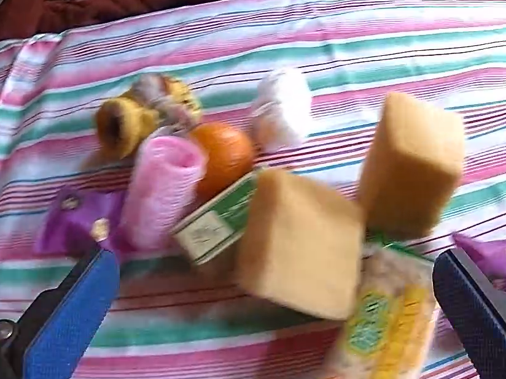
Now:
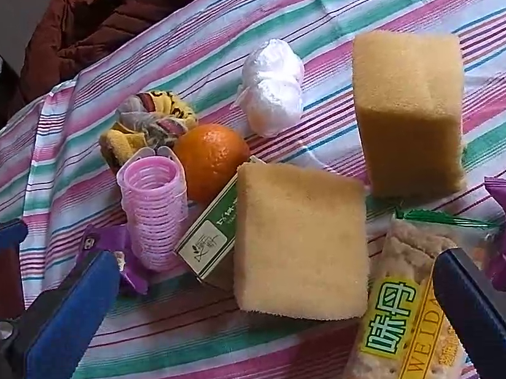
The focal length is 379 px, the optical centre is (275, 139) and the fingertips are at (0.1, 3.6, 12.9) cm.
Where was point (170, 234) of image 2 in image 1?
[172, 215]
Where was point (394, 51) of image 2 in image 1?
[423, 113]
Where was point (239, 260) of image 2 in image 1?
[253, 252]
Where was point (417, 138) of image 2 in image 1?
[425, 185]
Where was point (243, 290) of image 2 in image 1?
[258, 279]
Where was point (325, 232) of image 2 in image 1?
[331, 243]
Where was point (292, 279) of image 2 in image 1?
[302, 276]
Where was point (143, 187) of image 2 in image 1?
[167, 163]
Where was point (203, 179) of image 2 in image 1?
[216, 172]
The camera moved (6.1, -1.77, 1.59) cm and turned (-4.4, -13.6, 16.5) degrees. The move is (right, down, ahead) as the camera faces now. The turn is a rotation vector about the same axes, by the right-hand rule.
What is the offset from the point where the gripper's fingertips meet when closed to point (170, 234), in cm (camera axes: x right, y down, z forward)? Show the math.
Match in image 1: (172, 215)
Lens distortion: small
Corrected for the turn = (172, 215) rotated by (4.4, 13.6, -16.5) degrees = (284, 196)
Disparity in x = 284 - 170 = 114 px
Pixels from centre = 284 - 275 = 9 px
Depth = (focal length × move right - pixels from centre × move ahead) / disparity = (379 × 6.1 - 9 × 1.59) / 114 = (2311.9 - 14.31) / 114 = 2297.59 / 114 = 20.2 cm
Right of the camera ≈ -5.9 cm
Down from the camera ≈ 5.3 cm
Offset = (right, down, depth) - fingertips = (-5.9, 5.3, 20.2) - (0.1, 3.6, 12.9) = (-6.0, 1.7, 7.3) cm
Would closing now pinch that exact spot? no
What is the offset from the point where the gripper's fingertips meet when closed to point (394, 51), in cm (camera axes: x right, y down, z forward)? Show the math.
Match in image 1: (423, 113)
Lens distortion: small
Corrected for the turn = (423, 113) rotated by (4.4, 13.6, -16.5) degrees = (520, 17)
Disparity in x = 520 - 394 = 126 px
Pixels from centre = 520 - 275 = 245 px
Depth = (focal length × move right - pixels from centre × move ahead) / disparity = (379 × 6.1 - 245 × 1.59) / 126 = (2311.9 - 389.55) / 126 = 1922.35 / 126 = 15.3 cm
Right of the camera ≈ 5.1 cm
Down from the camera ≈ -3.7 cm
Offset = (right, down, depth) - fingertips = (5.1, -3.7, 15.3) - (0.1, 3.6, 12.9) = (5.0, -7.3, 2.4) cm
Would closing now pinch that exact spot? no
